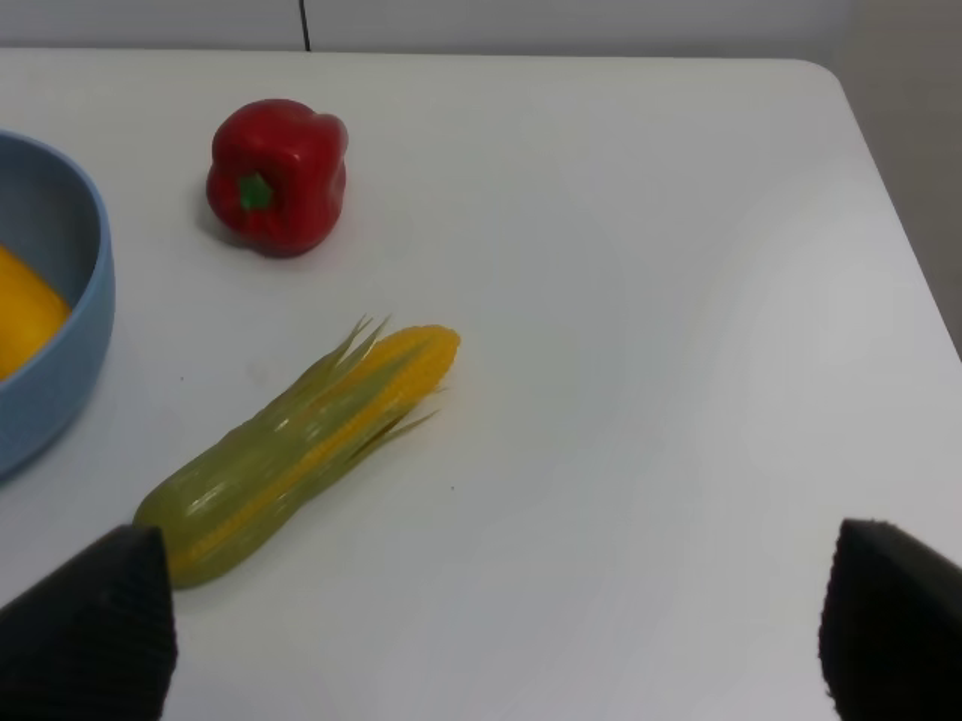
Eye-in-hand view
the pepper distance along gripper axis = 15.9 inches
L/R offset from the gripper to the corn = left: 3.2 inches
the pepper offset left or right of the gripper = left: 4.0 inches
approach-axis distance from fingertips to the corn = 10.4 inches
